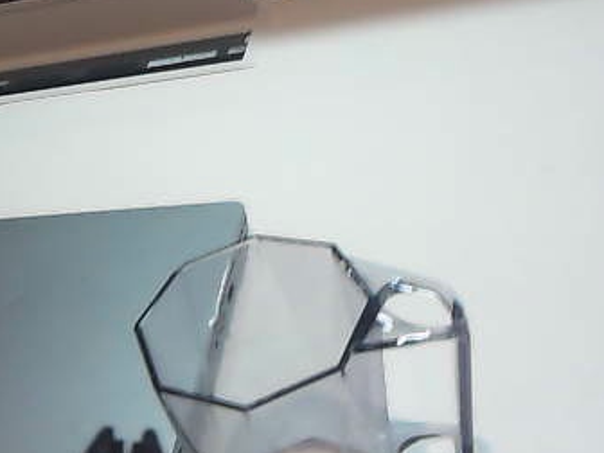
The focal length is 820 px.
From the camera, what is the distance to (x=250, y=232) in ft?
1.578

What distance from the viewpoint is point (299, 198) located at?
1.639 feet

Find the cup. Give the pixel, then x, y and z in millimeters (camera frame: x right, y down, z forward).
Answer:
(288, 416), at (-4, 56, 253)

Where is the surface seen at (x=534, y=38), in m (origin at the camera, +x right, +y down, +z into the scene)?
(0.166, -0.135, 0.599)

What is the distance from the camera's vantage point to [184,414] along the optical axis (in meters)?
0.257

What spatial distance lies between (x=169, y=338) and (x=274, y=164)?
10.14 inches

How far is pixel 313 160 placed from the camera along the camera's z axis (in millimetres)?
530

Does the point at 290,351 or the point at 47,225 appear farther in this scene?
the point at 47,225

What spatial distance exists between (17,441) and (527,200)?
287mm

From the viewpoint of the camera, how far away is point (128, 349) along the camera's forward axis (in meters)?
0.393

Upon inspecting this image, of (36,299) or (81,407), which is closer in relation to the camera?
(81,407)

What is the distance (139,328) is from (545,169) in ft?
0.932

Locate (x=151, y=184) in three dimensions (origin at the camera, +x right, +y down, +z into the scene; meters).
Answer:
(-0.101, -0.028, 0.546)

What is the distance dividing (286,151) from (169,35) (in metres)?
0.267

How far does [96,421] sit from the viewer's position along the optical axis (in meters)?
0.362

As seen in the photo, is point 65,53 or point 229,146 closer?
point 229,146

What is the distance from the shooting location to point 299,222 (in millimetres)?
480

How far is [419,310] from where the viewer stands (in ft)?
1.337
